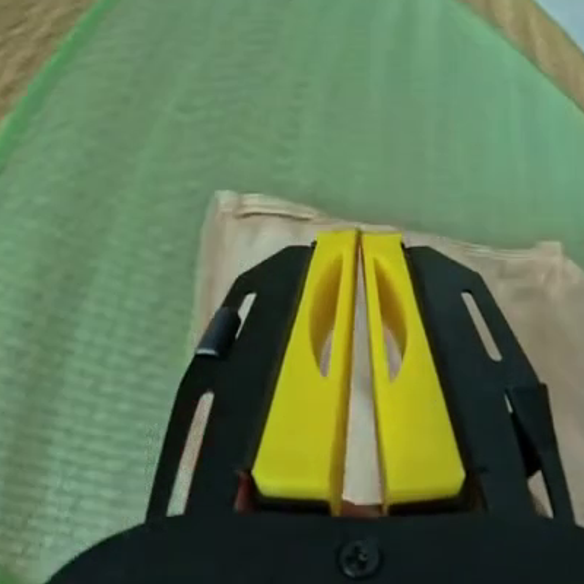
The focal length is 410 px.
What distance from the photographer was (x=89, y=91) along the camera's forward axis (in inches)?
12.12

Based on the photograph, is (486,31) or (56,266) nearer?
(56,266)

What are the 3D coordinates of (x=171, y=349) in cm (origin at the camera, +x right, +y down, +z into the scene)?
(-8.7, 4.2, 29.4)

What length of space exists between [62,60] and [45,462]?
0.32 meters

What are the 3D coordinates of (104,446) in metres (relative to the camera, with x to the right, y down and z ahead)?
(-0.130, 0.105, 0.262)

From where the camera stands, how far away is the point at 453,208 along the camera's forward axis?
1.538 feet

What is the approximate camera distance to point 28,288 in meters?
0.26

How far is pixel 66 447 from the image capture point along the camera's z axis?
251 mm

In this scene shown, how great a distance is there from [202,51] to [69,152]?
165mm

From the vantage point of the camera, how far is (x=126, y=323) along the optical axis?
0.940 feet

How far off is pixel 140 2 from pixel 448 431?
17.91 inches

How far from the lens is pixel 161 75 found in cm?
33.8

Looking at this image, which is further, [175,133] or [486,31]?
[486,31]

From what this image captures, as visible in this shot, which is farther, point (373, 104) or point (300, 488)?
point (373, 104)

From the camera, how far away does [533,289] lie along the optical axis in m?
0.49

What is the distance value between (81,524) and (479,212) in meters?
0.53

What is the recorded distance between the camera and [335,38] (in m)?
0.44

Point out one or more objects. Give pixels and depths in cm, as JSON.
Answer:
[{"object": "green mat", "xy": [283, 78], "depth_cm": 39.3}]
